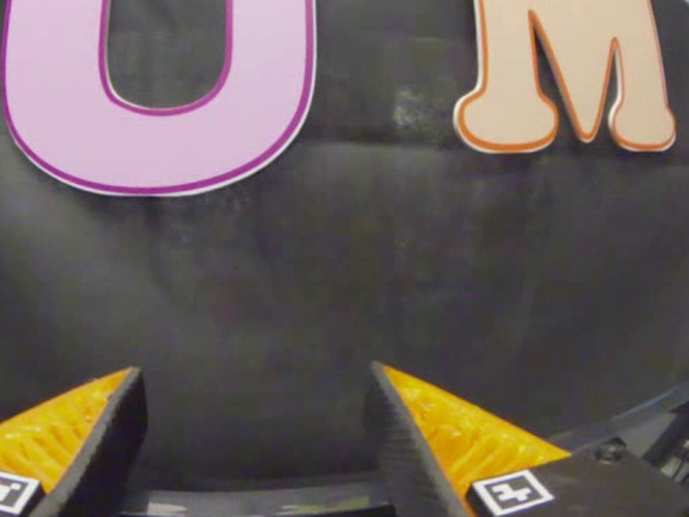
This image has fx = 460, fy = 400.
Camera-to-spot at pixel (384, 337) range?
Around 35.7 cm.
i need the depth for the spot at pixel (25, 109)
Around 25.9 cm.
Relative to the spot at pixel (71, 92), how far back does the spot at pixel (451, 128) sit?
Around 6.4 cm.
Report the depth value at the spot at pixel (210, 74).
Around 27.9 cm.
